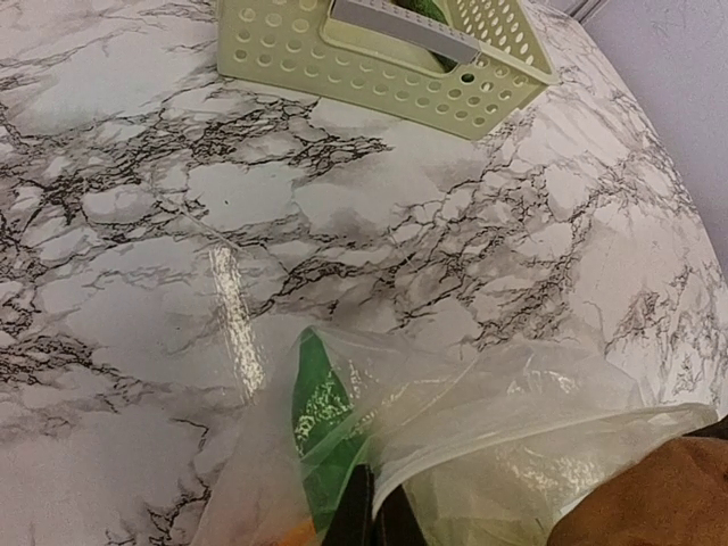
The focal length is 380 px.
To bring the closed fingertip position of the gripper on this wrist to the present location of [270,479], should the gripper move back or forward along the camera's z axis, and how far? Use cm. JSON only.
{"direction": "forward", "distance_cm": 5.6}

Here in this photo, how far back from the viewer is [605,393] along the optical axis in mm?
230

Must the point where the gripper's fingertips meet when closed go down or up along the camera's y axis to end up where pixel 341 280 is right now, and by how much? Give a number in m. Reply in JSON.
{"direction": "up", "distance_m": 0.053}

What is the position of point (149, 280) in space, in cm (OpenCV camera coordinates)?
(-10.3, 0.0, 15.8)

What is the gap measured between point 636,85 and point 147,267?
2.543 ft

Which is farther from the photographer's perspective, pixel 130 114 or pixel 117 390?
pixel 130 114

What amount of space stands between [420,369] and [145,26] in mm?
294

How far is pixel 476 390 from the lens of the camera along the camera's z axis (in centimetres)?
19.3

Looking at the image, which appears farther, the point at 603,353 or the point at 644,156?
the point at 644,156

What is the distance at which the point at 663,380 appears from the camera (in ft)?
0.908

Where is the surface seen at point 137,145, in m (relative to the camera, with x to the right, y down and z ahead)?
(-0.128, -0.074, 0.174)

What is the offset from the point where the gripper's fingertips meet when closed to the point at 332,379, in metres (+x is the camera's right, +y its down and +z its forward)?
(-0.018, -0.008, 0.077)

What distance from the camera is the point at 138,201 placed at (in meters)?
0.166

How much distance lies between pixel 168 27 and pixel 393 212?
0.211m

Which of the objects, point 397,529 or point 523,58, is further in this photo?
point 523,58

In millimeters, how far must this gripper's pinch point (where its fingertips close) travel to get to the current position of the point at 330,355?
88

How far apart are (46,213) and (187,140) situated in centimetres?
8.7

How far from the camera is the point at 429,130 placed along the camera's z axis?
255 millimetres

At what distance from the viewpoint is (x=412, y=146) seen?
0.244 metres

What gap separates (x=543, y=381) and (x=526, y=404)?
0.023 metres

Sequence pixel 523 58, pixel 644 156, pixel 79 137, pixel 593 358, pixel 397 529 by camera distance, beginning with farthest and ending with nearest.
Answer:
pixel 644 156 > pixel 593 358 > pixel 523 58 > pixel 79 137 > pixel 397 529

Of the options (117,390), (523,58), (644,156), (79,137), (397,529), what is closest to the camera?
(397,529)

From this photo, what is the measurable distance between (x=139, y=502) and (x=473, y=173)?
0.903ft

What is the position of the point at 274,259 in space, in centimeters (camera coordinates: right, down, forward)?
(-4.7, -1.0, 18.4)

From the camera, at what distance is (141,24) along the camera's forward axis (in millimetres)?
199

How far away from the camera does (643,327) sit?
28.5 cm

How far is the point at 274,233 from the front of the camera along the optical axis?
0.188 meters
